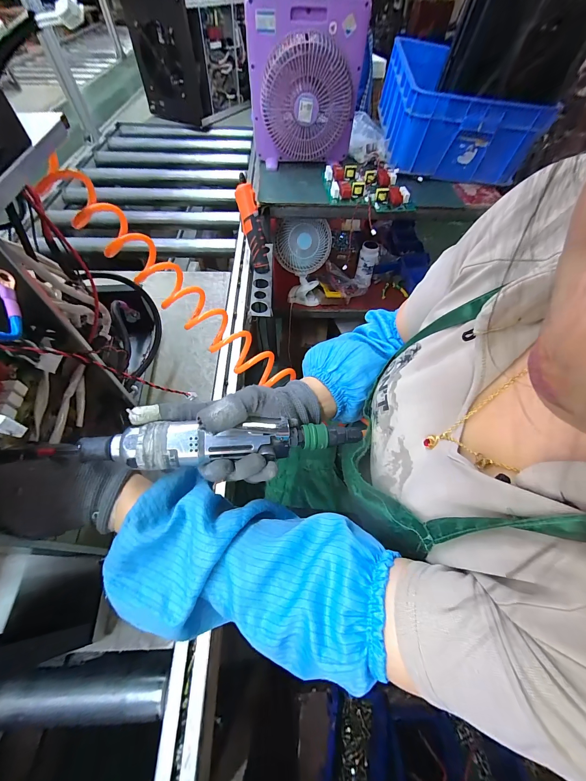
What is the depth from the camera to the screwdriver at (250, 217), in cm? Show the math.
Edge pixels: (240, 173), (264, 273)
Real size across the line of sight ≈ 25.9 cm
Size in pixels = √((264 − 240)² + (273 − 173)²) = 103 px
Focal length ≈ 280 px
Depth = focal length × real size / size in pixels = 280 × 25.9 / 103 = 70.4 cm
